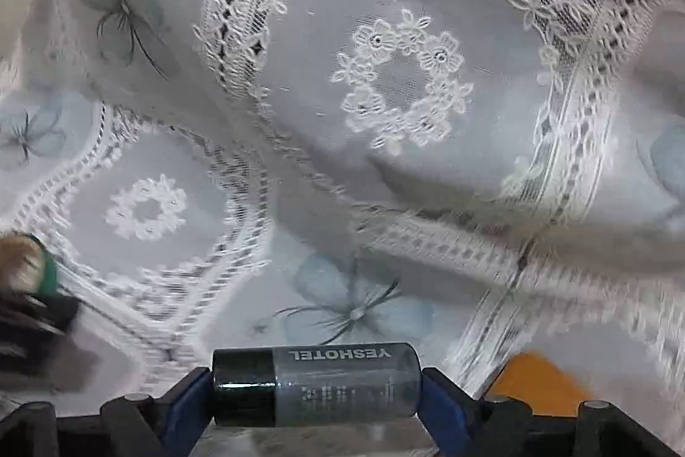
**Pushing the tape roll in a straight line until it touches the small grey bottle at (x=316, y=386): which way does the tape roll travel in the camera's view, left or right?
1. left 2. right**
2

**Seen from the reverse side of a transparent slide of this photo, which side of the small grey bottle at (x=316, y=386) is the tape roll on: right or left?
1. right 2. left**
1

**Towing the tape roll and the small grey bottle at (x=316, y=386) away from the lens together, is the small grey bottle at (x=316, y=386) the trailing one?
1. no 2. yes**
2

